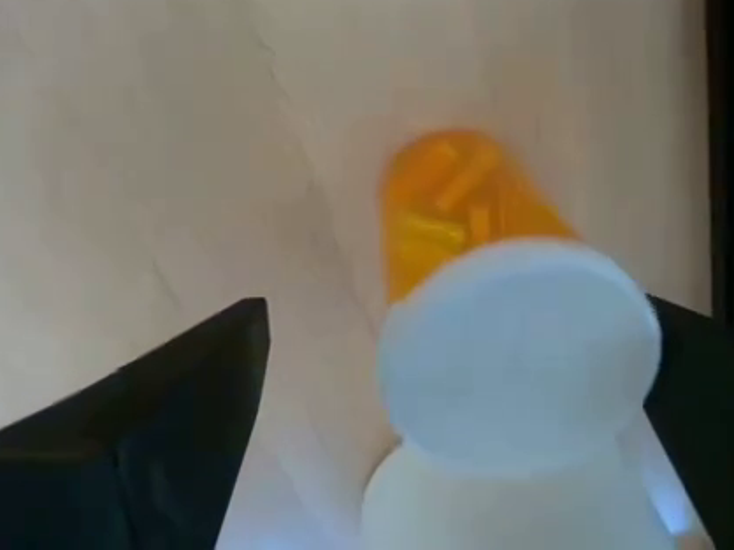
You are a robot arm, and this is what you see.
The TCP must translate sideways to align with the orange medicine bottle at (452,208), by 0.1 in right.
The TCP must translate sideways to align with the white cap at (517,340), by 0.4 in right.
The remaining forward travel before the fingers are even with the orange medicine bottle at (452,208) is 0.7 in.
